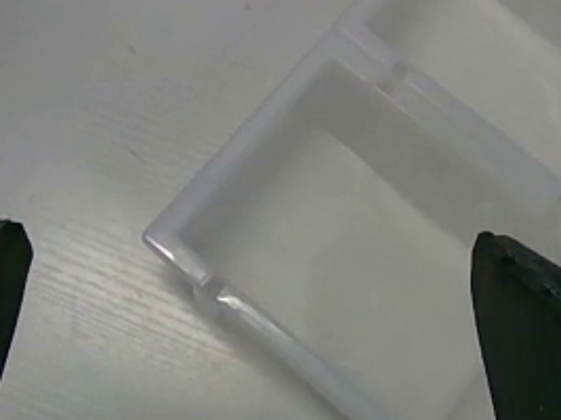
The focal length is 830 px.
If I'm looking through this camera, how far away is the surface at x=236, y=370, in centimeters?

39.1

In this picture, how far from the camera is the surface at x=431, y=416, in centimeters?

39.5

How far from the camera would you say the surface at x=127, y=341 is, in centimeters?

38.9

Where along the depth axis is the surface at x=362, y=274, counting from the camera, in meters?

0.404

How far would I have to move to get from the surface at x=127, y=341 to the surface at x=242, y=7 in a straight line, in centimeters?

17.9

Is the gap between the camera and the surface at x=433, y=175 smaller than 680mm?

Yes

